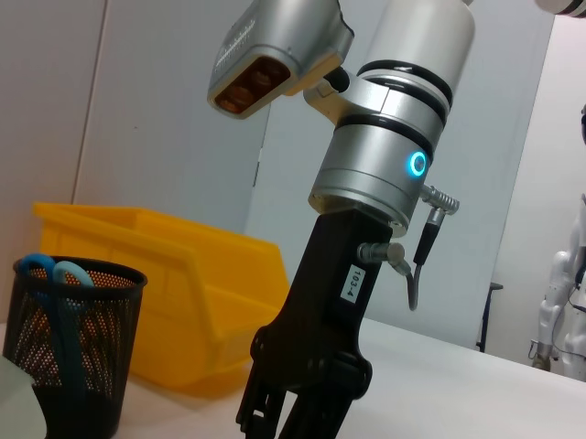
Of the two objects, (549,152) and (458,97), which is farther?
(549,152)

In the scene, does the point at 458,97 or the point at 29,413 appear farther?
the point at 458,97

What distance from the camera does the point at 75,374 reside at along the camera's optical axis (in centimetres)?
33.9

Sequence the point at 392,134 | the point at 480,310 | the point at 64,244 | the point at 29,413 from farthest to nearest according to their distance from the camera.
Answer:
the point at 480,310
the point at 64,244
the point at 392,134
the point at 29,413

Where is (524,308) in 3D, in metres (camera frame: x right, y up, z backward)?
(0.962, -0.353, -2.281)

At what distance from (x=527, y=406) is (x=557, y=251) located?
1.82 m

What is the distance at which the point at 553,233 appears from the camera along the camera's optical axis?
7.340 ft

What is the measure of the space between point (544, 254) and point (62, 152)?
2.12m

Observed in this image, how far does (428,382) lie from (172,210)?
384 millimetres

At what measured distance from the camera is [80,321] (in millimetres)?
333

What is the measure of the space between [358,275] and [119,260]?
0.24 m

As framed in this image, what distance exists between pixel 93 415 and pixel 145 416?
2.63 inches

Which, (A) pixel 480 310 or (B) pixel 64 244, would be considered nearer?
(B) pixel 64 244

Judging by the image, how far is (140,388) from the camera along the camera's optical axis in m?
0.46

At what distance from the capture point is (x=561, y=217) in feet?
7.31

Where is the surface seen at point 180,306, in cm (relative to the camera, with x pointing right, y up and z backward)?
(-8.4, -6.8, -44.2)

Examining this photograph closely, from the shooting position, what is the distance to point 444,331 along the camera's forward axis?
0.83 m

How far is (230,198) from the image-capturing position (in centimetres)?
87.9

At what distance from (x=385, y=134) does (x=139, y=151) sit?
0.40 metres

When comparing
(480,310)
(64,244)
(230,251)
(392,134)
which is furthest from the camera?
(480,310)

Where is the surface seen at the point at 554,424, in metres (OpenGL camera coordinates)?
(0.266, -0.202, -0.559)

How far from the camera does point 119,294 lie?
13.42 inches

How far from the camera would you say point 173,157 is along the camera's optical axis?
719 millimetres
